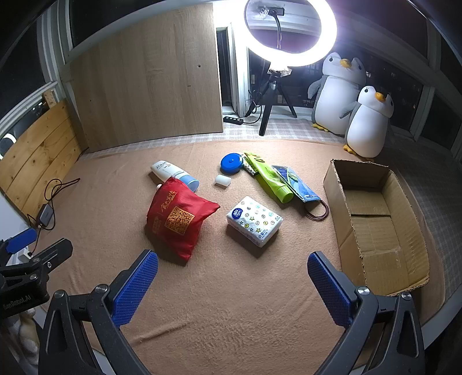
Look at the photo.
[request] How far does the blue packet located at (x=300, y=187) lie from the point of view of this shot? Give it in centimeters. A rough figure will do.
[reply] 31cm
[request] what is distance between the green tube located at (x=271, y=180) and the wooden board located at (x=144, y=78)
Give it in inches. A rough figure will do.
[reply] 18in
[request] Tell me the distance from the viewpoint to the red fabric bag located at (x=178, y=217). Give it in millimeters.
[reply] 254mm
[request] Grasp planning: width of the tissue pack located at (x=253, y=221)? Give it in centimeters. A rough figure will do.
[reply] 7cm
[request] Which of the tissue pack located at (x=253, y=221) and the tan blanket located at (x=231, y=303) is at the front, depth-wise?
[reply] the tan blanket
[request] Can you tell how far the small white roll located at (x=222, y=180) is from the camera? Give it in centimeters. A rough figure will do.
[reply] 35cm
